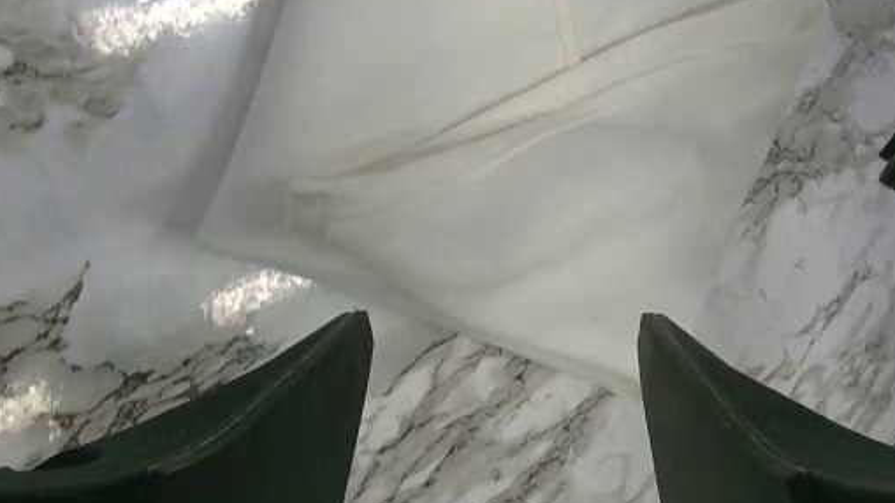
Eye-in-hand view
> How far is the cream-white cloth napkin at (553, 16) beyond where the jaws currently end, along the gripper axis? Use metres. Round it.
0.14
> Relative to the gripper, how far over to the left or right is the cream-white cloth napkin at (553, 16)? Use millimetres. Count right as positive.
14
